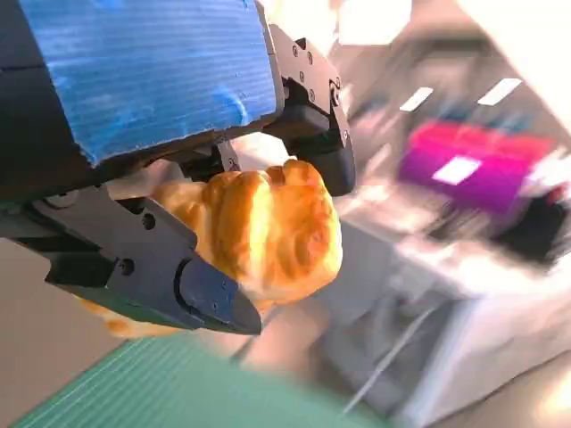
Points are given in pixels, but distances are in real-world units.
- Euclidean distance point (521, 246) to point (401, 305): 70 cm
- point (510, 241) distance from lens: 138 cm
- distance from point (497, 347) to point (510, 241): 43 cm
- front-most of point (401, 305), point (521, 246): Point (401, 305)
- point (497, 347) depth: 140 cm
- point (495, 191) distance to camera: 137 cm
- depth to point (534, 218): 134 cm
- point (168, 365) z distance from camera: 38 cm
